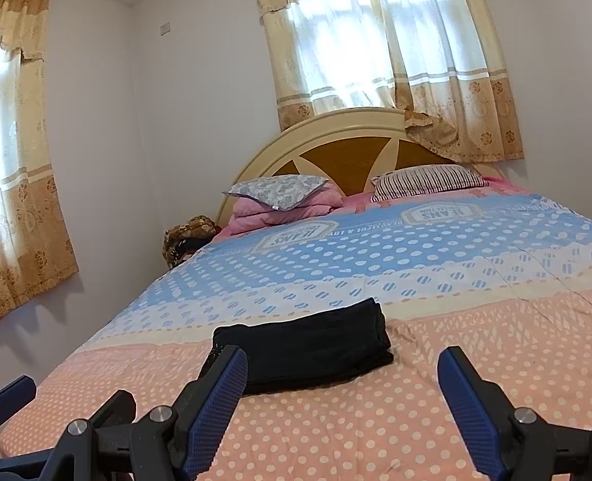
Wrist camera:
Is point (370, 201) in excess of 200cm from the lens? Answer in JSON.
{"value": false}
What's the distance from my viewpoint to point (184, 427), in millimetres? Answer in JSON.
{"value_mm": 72}
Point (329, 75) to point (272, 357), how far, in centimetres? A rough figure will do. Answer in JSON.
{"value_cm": 179}
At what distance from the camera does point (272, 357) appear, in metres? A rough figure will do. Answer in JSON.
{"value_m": 0.45}
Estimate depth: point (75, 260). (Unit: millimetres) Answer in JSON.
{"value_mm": 1401}
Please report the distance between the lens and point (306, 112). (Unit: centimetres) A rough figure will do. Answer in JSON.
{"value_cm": 186}
